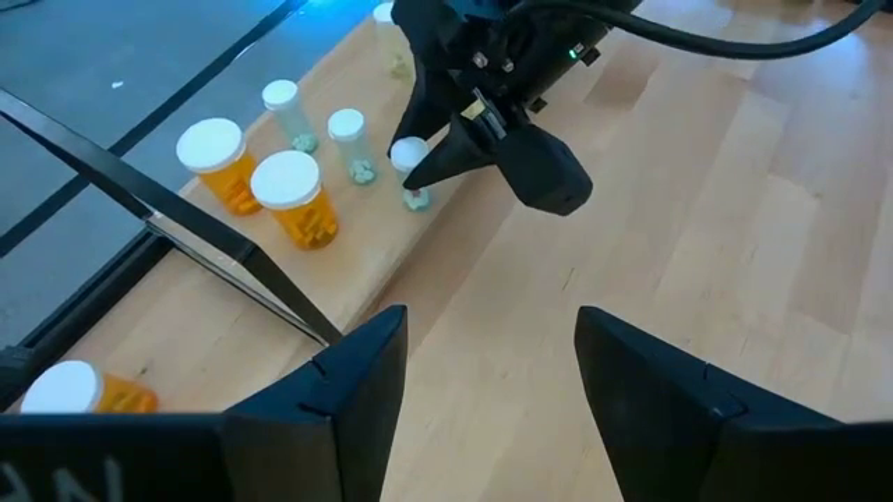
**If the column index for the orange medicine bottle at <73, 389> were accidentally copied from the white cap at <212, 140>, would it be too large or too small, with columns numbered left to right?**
too large

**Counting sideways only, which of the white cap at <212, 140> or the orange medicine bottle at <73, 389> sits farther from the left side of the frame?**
the white cap

